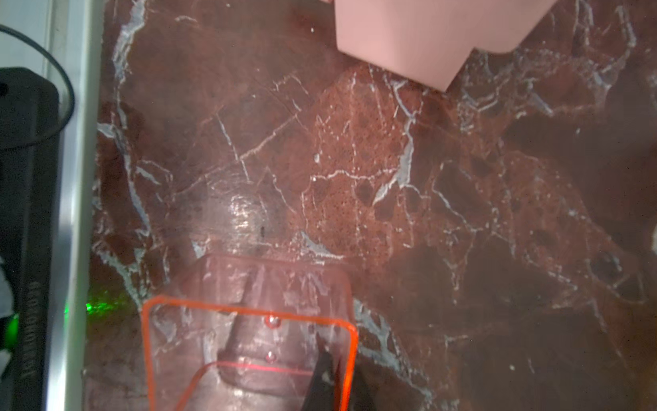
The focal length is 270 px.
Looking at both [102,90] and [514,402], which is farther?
[102,90]

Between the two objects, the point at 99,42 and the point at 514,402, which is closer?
the point at 514,402

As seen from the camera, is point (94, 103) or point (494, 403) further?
point (94, 103)

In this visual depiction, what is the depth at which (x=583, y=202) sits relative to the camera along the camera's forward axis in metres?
0.11

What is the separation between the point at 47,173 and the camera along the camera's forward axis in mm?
116

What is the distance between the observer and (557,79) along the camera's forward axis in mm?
118

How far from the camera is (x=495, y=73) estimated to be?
120 mm

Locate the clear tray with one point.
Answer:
(249, 338)

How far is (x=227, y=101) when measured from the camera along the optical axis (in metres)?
0.12

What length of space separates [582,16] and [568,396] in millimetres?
154

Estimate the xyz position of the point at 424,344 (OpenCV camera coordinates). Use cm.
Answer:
(3.9, 5.3, 10.6)

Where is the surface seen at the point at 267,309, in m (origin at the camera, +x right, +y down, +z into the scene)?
(-0.025, 0.040, 0.110)

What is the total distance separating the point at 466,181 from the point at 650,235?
0.257ft

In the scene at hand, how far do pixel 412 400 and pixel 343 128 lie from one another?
108mm

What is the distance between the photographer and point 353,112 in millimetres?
121

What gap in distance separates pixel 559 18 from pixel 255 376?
19.8 cm

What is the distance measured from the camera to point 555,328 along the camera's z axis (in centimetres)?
10.5

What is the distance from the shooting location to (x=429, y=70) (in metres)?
0.11
